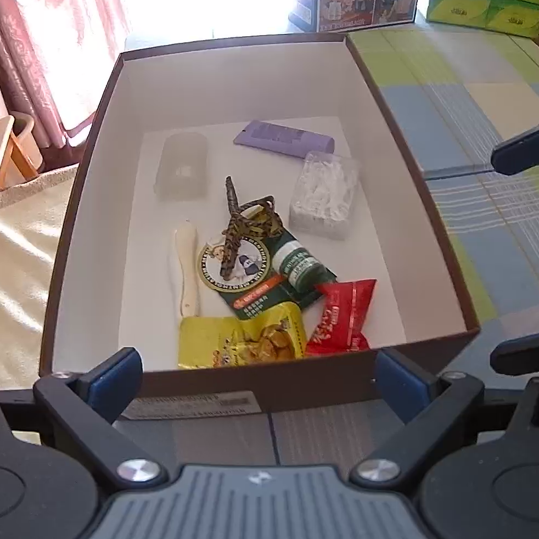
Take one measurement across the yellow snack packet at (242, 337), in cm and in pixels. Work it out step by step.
True size ≈ 9.9 cm
Edge pixels: (178, 347), (303, 328)
Size in the image = sqrt((303 - 178)^2 + (347 - 328)^2) = 126 px
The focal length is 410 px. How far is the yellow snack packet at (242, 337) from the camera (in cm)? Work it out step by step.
Depth = focal length * true size / size in the image = 410 * 9.9 / 126 = 32.2 cm
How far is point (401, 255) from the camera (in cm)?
31.3
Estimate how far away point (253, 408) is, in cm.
26.8
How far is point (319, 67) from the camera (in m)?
0.410
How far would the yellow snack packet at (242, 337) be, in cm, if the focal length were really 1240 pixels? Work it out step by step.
Depth = focal length * true size / size in the image = 1240 * 9.9 / 126 = 97.4 cm
